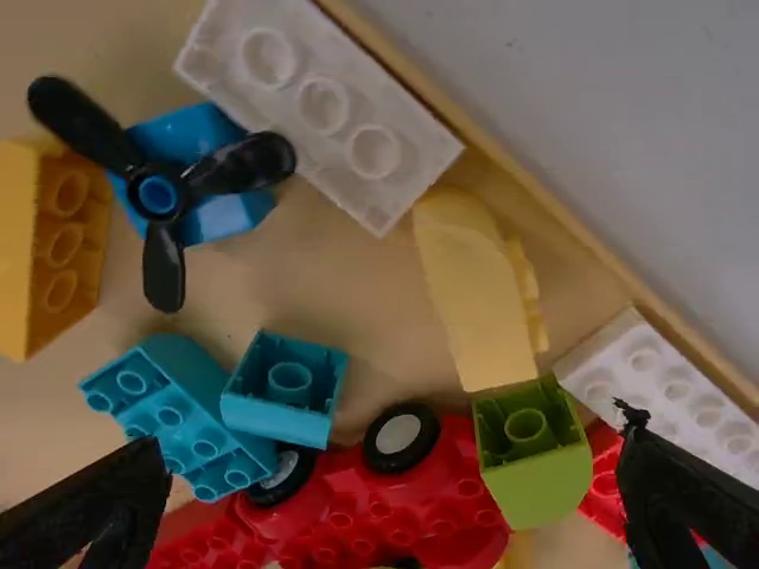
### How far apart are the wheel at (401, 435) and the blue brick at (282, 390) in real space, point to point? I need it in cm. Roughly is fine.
4 centimeters

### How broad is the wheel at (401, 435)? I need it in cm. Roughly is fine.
3 centimeters

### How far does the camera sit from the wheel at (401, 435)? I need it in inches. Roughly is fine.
6 inches

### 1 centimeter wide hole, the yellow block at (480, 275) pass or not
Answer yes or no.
No

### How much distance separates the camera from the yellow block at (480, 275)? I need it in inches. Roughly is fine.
4 inches

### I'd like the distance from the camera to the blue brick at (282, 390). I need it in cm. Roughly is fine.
14 centimeters

